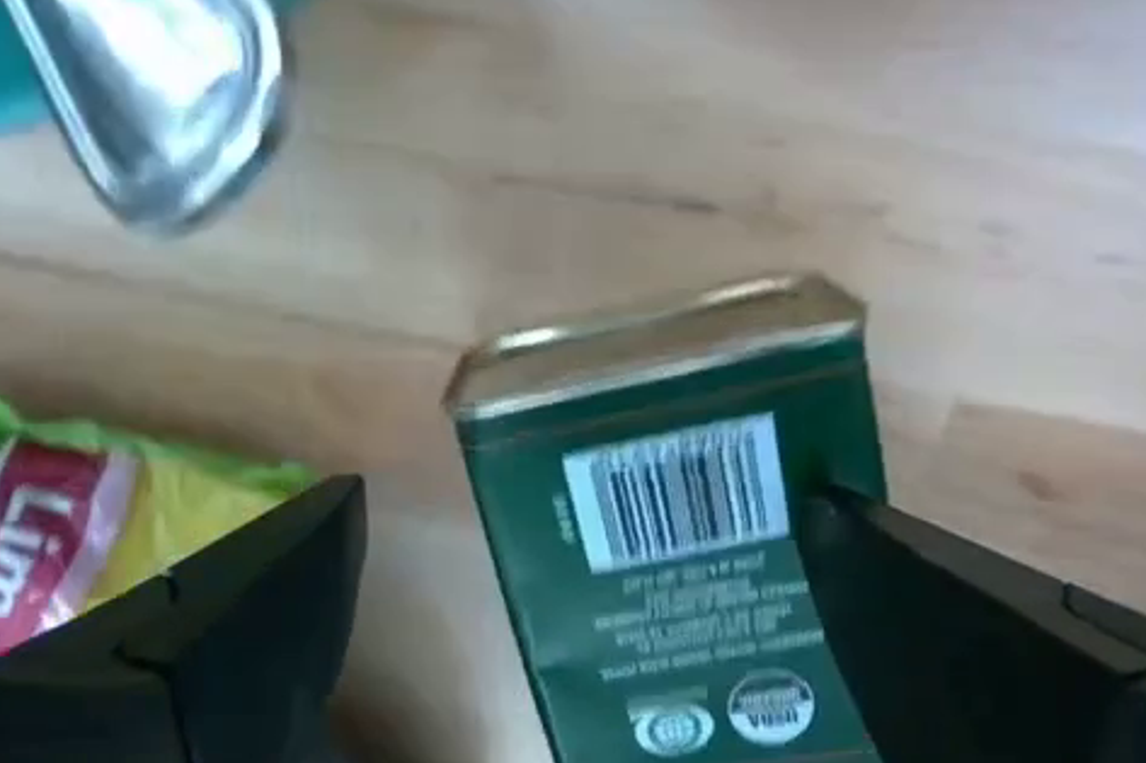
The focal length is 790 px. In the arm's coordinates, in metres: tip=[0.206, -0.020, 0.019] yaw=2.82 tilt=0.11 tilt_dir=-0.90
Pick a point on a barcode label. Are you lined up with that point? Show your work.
Barcode label: pixel (696, 546)
Spot straight below the gripper: (590, 500)
Gap right in the picture ≈ 0.016 m
Gap up in the picture ≈ -0.007 m
Picture right, in the arm's axes = (cos(yaw), sin(yaw)) = (cos(2.82), sin(2.82)) = (-0.949, 0.316)
Picture up, in the arm's axes = (-sin(yaw), cos(yaw)) = (-0.316, -0.949)
Move = gap right * picture right + gap up * picture up = 0.016 * (-0.949, 0.316) + (-0.007) * (-0.316, -0.949) = (-0.013, 0.012) m
Target = tip + move = (0.206, -0.020) + (-0.013, 0.012) = (0.193, -0.008) m
Length of the move = sqrt((-0.013)^2 + 0.012^2) = 0.018 m
Lined up (within 0.02 m)? 0.018 < 0.02, so yes
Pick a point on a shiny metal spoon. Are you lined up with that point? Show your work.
Shiny metal spoon: pixel (153, 59)
Spot straight below the gripper: (590, 500)
Gap right in the picture ≈ -0.034 m
Gap up in the picture ≈ 0.056 m
Picture right, in the arm's axes = (cos(yaw), sin(yaw)) = (cos(2.82), sin(2.82)) = (-0.949, 0.316)
Picture up, in the arm's axes = (-sin(yaw), cos(yaw)) = (-0.316, -0.949)
Move = gap right * picture right + gap up * picture up = -0.034 * (-0.949, 0.316) + 0.056 * (-0.316, -0.949) = (0.015, -0.064) m
Target = tip + move = (0.206, -0.020) + (0.015, -0.064) = (0.221, -0.084) m
Length of the move = sqrt(0.015^2 + (-0.064)^2) = 0.066 m
Lined up (within 0.02 m)? 0.066 >= 0.02, so no
